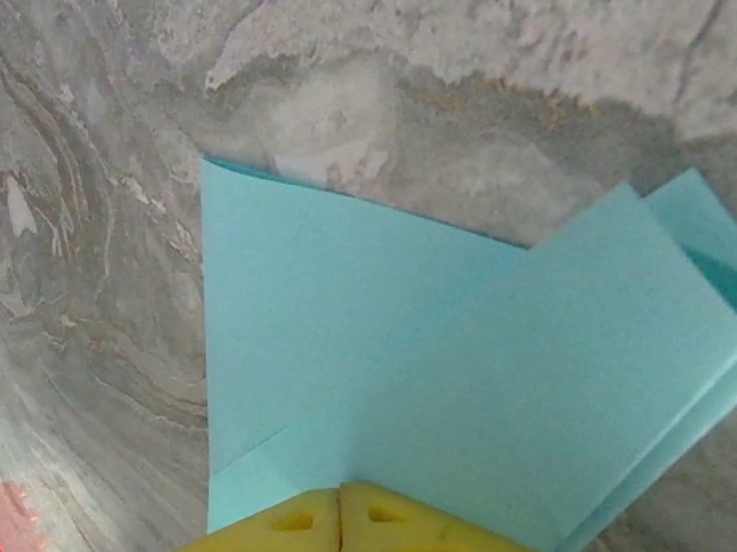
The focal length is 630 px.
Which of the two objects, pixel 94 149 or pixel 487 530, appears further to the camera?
pixel 94 149

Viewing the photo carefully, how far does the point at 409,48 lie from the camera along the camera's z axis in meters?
0.069

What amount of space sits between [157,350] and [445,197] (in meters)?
0.085

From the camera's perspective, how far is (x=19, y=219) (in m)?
0.175

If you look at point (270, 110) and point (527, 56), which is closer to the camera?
point (527, 56)

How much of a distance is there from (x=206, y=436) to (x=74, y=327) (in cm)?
6.4

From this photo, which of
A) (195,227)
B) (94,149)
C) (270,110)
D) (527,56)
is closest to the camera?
(527,56)

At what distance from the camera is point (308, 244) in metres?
0.087

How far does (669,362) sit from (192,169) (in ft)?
0.259

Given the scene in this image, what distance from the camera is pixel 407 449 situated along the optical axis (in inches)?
3.25

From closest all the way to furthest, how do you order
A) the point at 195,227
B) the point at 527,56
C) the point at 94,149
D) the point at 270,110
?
1. the point at 527,56
2. the point at 270,110
3. the point at 195,227
4. the point at 94,149

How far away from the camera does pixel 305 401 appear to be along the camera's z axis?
96mm

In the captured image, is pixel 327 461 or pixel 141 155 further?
pixel 141 155

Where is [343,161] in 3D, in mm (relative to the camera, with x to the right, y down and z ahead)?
(-3, -15, 80)

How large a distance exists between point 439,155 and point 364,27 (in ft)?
0.059

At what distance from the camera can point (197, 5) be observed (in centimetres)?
9.3

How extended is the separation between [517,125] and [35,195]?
5.69 inches

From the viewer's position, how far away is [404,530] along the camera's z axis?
7.6 cm

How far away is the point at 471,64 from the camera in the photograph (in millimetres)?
64

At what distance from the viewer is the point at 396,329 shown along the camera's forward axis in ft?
0.261

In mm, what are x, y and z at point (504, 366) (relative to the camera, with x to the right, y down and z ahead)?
(15, 10, 69)

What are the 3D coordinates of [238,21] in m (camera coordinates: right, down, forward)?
(-0.018, -0.036, 0.087)

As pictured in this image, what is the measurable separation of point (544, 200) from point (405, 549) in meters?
0.042
